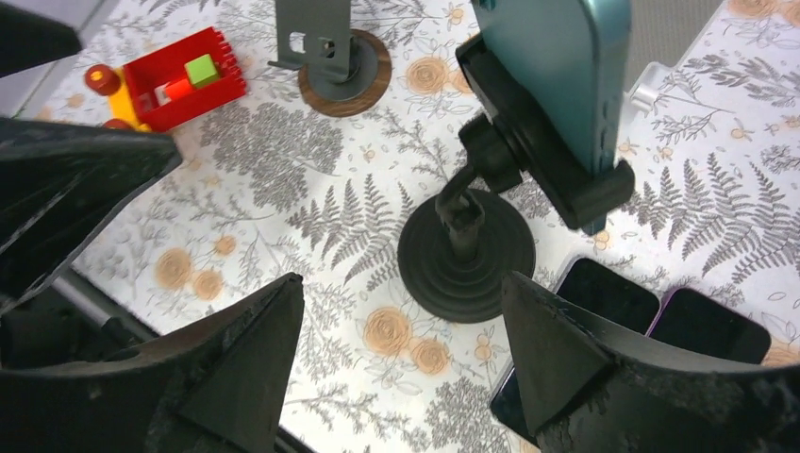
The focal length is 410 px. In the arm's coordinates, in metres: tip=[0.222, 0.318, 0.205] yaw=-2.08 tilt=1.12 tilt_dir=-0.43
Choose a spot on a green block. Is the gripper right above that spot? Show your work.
Green block: pixel (201, 70)
Going straight down, the gripper lands at: (444, 307)
Gap right in the image ≈ -0.227 m
Gap up in the image ≈ 0.228 m
Image right, in the arm's axes = (cos(yaw), sin(yaw)) = (cos(-2.08), sin(-2.08)) = (-0.487, -0.873)
Image up, in the arm's axes = (-sin(yaw), cos(yaw)) = (0.873, -0.487)
Move = gap right × image right + gap up × image up = -0.227 × (-0.487, -0.873) + 0.228 × (0.873, -0.487) = (0.310, 0.087) m
Target = tip + move = (0.222, 0.318) + (0.310, 0.087) = (0.532, 0.405) m
Length of the move = √(0.310² + 0.087²) = 0.322 m
Lined up (within 0.02 m)? 0.322 ≥ 0.02, so no
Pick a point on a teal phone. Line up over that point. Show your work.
Teal phone: pixel (557, 40)
Going straight down, the gripper lands at: (444, 307)
Gap right in the image ≈ 0.047 m
Gap up in the image ≈ 0.045 m
Image right, in the arm's axes = (cos(yaw), sin(yaw)) = (cos(-2.08), sin(-2.08)) = (-0.487, -0.873)
Image up, in the arm's axes = (-sin(yaw), cos(yaw)) = (0.873, -0.487)
Move = gap right × image right + gap up × image up = 0.047 × (-0.487, -0.873) + 0.045 × (0.873, -0.487) = (0.016, -0.063) m
Target = tip + move = (0.222, 0.318) + (0.016, -0.063) = (0.238, 0.255) m
Length of the move = √(0.016² + (-0.063)²) = 0.065 m
Already lined up (within 0.02 m)? 0.065 ≥ 0.02, so no
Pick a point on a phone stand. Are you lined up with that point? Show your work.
Phone stand: pixel (465, 264)
Going straight down, the gripper lands at: (444, 307)
Gap right in the image ≈ 0.018 m
Gap up in the image ≈ 0.033 m
Image right, in the arm's axes = (cos(yaw), sin(yaw)) = (cos(-2.08), sin(-2.08)) = (-0.487, -0.873)
Image up, in the arm's axes = (-sin(yaw), cos(yaw)) = (0.873, -0.487)
Move = gap right × image right + gap up × image up = 0.018 × (-0.487, -0.873) + 0.033 × (0.873, -0.487) = (0.020, -0.032) m
Target = tip + move = (0.222, 0.318) + (0.020, -0.032) = (0.242, 0.286) m
Length of the move = √(0.020² + (-0.032)²) = 0.038 m
Lined up (within 0.02 m)? 0.038 ≥ 0.02, so no
